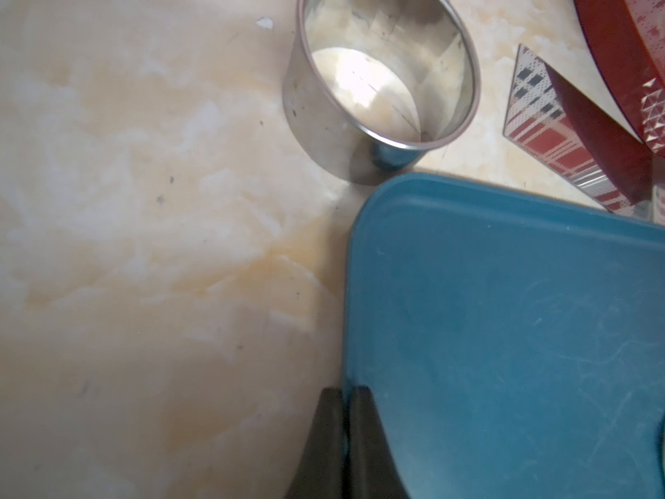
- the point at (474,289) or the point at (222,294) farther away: the point at (474,289)
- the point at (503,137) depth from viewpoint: 157 mm
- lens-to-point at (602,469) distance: 125 mm
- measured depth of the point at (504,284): 131 mm
